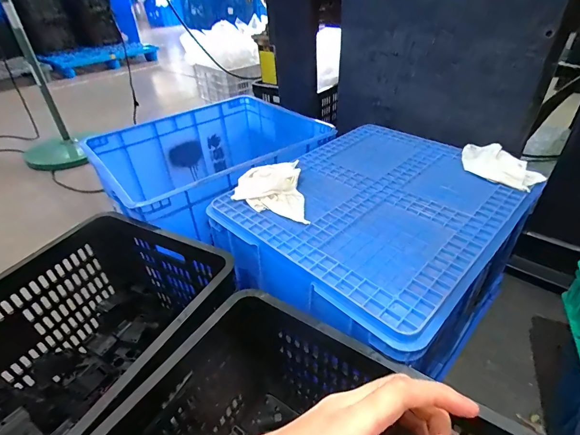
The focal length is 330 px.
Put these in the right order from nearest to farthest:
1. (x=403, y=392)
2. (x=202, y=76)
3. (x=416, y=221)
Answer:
(x=403, y=392) < (x=416, y=221) < (x=202, y=76)

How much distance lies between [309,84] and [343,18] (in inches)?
8.05

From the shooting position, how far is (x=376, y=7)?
79.2 centimetres

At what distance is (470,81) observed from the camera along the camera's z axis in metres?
0.744

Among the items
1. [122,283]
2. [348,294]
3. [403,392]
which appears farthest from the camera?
[122,283]

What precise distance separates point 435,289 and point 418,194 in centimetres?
24.4

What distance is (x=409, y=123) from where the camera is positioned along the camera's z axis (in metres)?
0.872

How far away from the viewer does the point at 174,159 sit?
3.585ft

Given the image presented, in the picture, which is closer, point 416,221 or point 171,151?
point 416,221

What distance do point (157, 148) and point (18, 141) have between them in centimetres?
71.7

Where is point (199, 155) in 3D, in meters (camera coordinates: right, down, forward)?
(-0.309, -0.213, 1.138)

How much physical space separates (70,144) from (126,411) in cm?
137.4

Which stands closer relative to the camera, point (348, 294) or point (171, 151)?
point (348, 294)

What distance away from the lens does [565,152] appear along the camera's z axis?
68.7 centimetres

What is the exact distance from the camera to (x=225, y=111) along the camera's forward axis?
111.7 centimetres

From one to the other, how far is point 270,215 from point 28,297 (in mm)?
441

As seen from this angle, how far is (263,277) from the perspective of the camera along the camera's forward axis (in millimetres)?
591

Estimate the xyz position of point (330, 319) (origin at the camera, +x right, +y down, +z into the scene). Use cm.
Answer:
(6.3, 15.7, 51.5)

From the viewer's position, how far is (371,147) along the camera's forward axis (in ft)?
2.635

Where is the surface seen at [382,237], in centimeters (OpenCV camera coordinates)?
(15.5, 3.4, 55.4)

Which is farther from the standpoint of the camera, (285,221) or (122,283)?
(122,283)

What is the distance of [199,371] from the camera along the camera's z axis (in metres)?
0.465

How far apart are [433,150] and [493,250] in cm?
32.4
